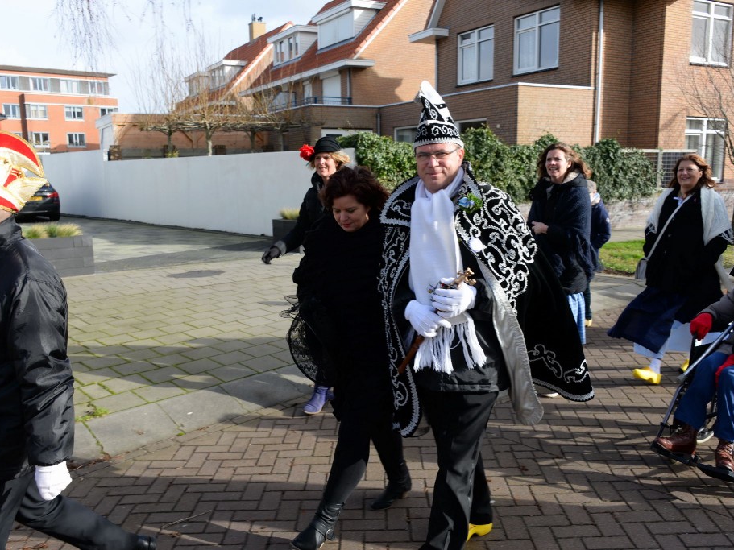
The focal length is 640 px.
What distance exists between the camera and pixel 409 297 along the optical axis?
2827 millimetres

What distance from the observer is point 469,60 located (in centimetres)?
2255

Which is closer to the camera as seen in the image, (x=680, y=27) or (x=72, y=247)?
(x=72, y=247)

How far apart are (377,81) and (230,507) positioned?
27.7 metres

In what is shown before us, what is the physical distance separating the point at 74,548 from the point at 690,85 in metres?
20.1

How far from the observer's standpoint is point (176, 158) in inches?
714

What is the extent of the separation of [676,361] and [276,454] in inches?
155

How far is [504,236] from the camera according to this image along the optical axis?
8.83 feet

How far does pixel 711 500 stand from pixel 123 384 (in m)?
4.30

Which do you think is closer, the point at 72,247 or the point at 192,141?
the point at 72,247

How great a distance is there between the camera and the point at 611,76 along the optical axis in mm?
18887

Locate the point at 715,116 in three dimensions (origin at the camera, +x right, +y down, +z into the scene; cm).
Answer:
(836, -381, 1560)

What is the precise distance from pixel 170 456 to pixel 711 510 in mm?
3163

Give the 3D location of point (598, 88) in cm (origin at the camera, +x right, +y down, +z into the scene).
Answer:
(664, -537, 1858)

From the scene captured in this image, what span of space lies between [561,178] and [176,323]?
440cm

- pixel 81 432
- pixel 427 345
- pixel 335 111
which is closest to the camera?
pixel 427 345

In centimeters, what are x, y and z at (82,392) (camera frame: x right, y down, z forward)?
(-229, 95, 512)

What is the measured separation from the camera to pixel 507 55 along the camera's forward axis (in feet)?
68.2

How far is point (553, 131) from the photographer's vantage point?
1819 centimetres

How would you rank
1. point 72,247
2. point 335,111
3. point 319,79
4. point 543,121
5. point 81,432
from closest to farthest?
point 81,432
point 72,247
point 543,121
point 335,111
point 319,79

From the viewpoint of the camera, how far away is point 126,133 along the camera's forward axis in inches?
1229

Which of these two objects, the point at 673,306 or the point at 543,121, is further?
the point at 543,121

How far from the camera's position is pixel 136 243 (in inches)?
580
